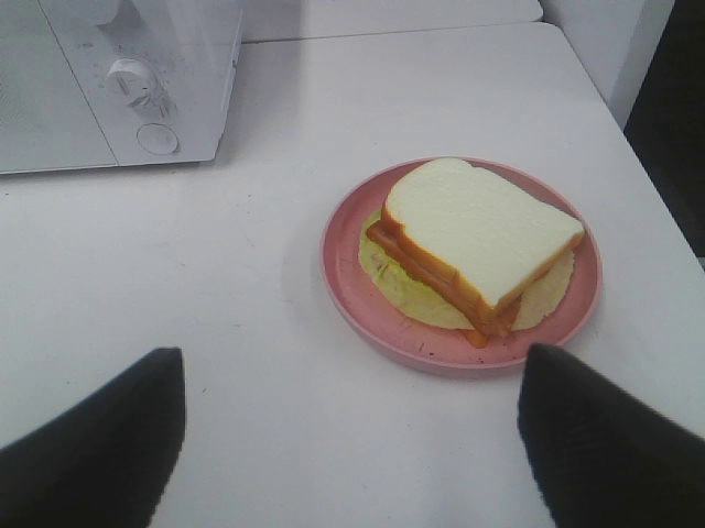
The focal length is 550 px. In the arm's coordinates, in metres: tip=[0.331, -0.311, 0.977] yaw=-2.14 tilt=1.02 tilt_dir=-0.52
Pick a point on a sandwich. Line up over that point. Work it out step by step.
Sandwich: pixel (475, 245)
Where the gripper would land: below the image
Gap right in the image ≈ 0.080 m
Gap up in the image ≈ 0.185 m
Image right, in the arm's axes = (cos(yaw), sin(yaw)) = (cos(-2.14), sin(-2.14)) = (-0.539, -0.842)
Image up, in the arm's axes = (-sin(yaw), cos(yaw)) = (0.842, -0.539)
Move = gap right × image right + gap up × image up = 0.080 × (-0.539, -0.842) + 0.185 × (0.842, -0.539) = (0.113, -0.167) m
Goal = tip + move = (0.331, -0.311) + (0.113, -0.167) = (0.444, -0.478) m
Distance to move = √(0.113² + (-0.167)²) = 0.202 m
Lined up before the move (within 0.02 m)? 0.202 ≥ 0.02, so no
